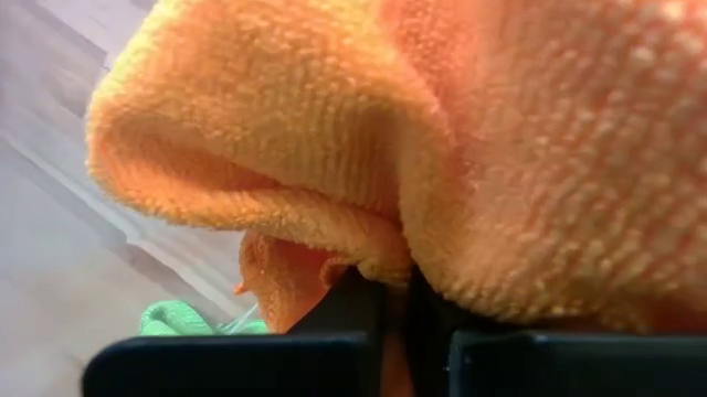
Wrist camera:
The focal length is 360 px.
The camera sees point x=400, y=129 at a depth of 65 mm.
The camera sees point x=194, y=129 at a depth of 64 mm.
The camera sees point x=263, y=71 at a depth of 63 mm.
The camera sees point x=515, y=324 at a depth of 61 mm.
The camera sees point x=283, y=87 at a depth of 63 mm.
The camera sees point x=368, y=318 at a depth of 63 mm.
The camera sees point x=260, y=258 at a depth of 94 mm.
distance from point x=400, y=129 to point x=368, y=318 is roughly 34 mm
